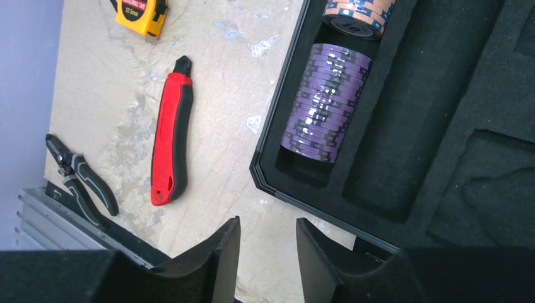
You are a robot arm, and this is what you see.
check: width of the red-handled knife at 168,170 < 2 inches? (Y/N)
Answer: Y.
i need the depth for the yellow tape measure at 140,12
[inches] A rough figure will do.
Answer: Around 11 inches.
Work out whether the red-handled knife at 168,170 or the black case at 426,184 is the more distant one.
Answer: The red-handled knife.
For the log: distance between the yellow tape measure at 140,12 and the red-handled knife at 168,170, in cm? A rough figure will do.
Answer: Around 17 centimetres.
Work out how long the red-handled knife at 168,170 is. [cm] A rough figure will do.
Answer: Around 15 centimetres.
